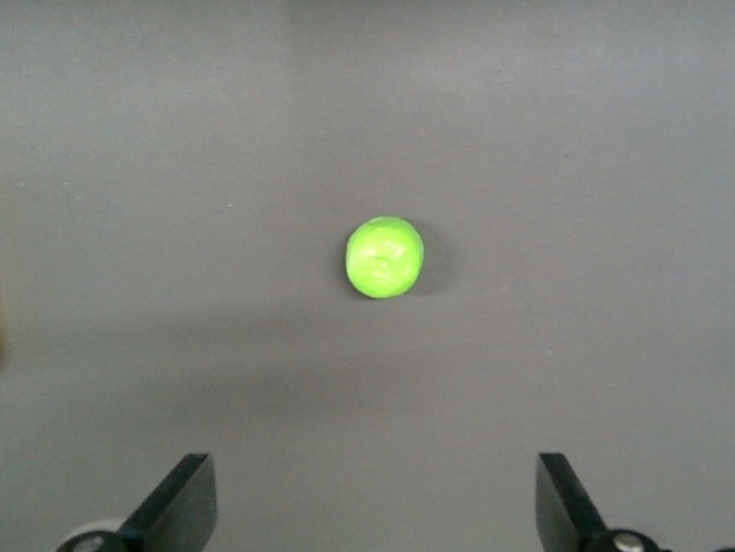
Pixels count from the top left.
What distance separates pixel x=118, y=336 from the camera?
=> 0.599 m
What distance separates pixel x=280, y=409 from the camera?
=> 0.608 m
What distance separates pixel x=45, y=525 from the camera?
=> 0.660 m
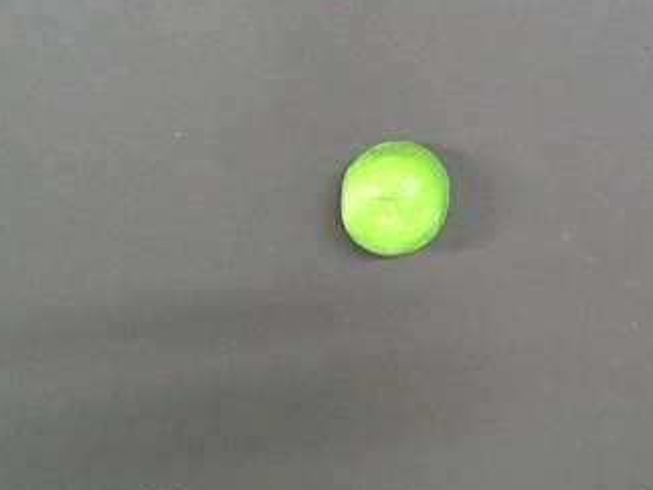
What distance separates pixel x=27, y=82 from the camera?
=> 0.593 m
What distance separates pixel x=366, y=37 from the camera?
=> 0.549 m
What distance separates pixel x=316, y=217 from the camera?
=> 0.586 m
